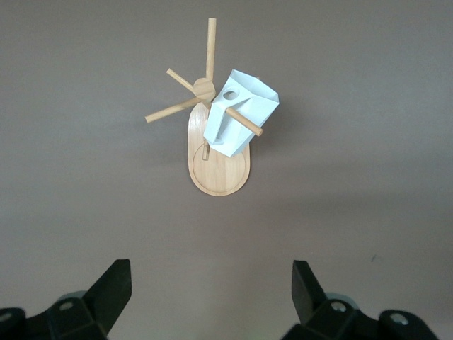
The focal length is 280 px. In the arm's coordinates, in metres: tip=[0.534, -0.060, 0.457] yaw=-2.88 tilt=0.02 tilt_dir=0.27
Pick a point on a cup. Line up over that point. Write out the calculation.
Cup: pixel (260, 107)
Where the gripper would land: (228, 182)
Offset right in the picture ≈ 0.050 m
Offset up in the picture ≈ 0.130 m
Picture right, in the arm's axes = (cos(yaw), sin(yaw)) = (cos(-2.88), sin(-2.88)) = (-0.966, -0.259)
Picture up, in the arm's axes = (-sin(yaw), cos(yaw)) = (0.259, -0.966)
Move = offset right * picture right + offset up * picture up = 0.050 * (-0.966, -0.259) + 0.130 * (0.259, -0.966) = (-0.015, -0.139) m
New position = tip + move = (0.534, -0.060) + (-0.015, -0.139) = (0.519, -0.199) m
Distance to move = sqrt((-0.015)^2 + (-0.139)^2) = 0.140 m
Lined up to begin with (within 0.02 m)? 0.140 >= 0.02, so no
